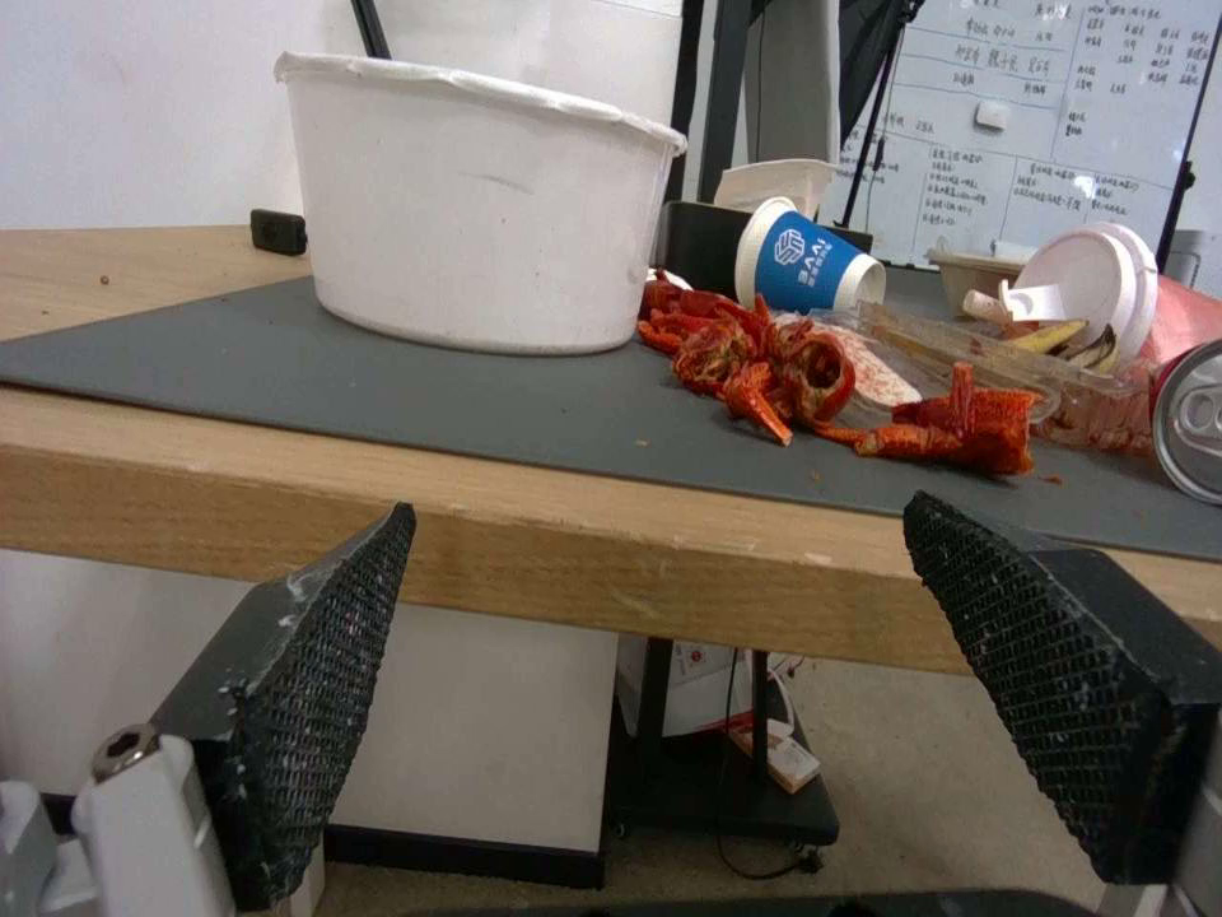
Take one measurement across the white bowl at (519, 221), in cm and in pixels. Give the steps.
Physical size ≈ 16.5 cm
Opposite edges: (300, 176), (649, 249)
Size in the image = √((649 - 300)² + (249 - 176)²) = 357 px
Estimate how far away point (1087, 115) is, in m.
2.354
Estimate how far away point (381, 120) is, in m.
0.240
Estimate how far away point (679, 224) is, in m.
0.670
